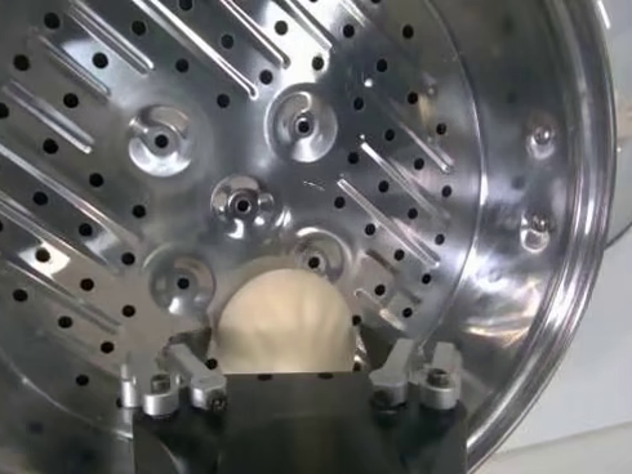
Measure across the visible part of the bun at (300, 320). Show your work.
Physical size: about 7.3 cm
Edge pixels: (219, 320), (351, 320)
Size in pixels = 351 - 219 = 132 px
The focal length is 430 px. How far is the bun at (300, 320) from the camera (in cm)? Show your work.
Depth = focal length * physical size / size in pixels = 430 * 7.3 / 132 = 23.8 cm
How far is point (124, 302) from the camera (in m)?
0.22
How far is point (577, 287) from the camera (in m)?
0.19
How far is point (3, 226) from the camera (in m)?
0.20
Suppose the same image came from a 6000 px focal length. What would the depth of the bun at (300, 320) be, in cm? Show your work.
Depth = focal length * physical size / size in pixels = 6000 * 7.3 / 132 = 331.8 cm
